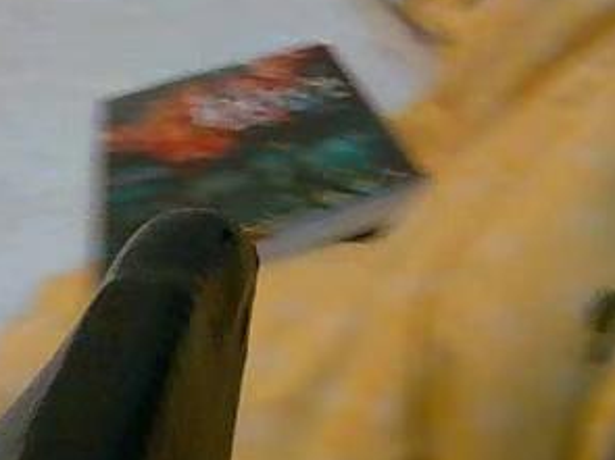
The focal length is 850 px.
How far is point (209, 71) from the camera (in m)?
0.525
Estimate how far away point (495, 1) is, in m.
0.360
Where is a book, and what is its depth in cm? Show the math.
Pixel: (247, 140)
Endpoints: (96, 195), (386, 128)
Size in the image = sqrt((386 - 96)**2 + (195 - 128)**2) = 298 px
Real size ~ 14.4 cm
Depth = focal length * real size / size in the image = 850 * 14.4 / 298 = 41.1 cm
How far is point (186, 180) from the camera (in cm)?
40.5
